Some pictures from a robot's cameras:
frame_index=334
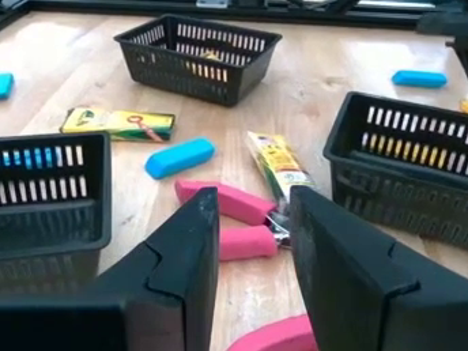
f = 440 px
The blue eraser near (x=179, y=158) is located 25.6 centimetres from the end effector's fingertips.
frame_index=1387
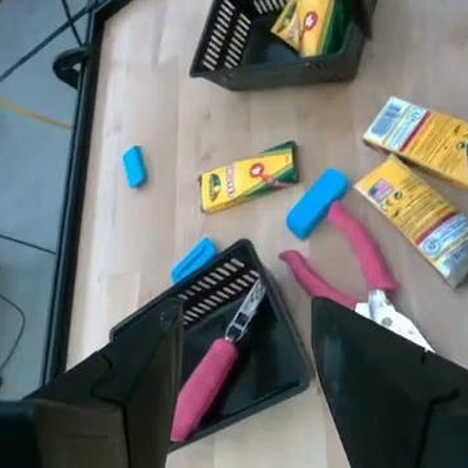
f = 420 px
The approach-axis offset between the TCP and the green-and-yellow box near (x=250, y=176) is 27.5 centimetres.
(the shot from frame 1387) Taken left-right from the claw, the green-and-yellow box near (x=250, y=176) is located 2.9 centimetres to the right.
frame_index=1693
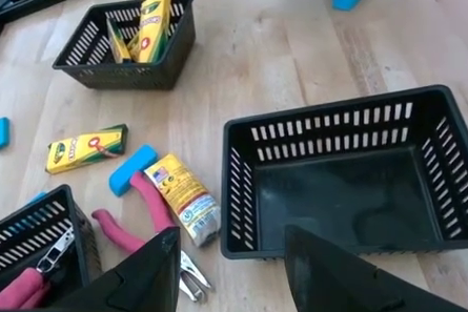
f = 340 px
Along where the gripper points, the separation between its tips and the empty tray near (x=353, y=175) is 16.0 centimetres.
